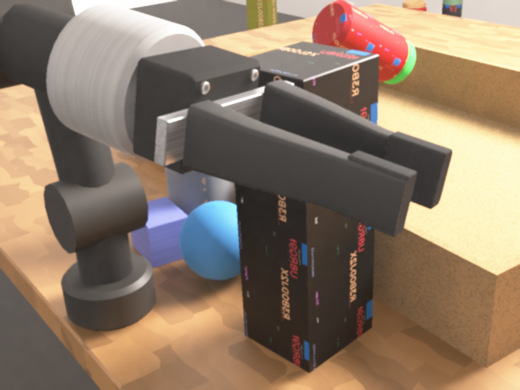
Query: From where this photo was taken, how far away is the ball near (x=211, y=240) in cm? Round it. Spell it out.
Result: fifty-seven centimetres
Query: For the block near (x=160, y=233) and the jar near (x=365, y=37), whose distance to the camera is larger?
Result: the jar
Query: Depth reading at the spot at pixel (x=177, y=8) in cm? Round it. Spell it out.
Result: five hundred twenty-four centimetres
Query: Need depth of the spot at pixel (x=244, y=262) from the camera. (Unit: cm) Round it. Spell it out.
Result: fifty centimetres
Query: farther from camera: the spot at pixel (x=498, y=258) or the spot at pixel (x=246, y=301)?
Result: the spot at pixel (x=498, y=258)
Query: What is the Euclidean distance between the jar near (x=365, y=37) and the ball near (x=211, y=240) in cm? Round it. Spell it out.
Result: thirty-eight centimetres
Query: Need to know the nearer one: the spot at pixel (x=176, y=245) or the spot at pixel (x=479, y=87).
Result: the spot at pixel (x=176, y=245)
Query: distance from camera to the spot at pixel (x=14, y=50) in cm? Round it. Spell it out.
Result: thirty-five centimetres
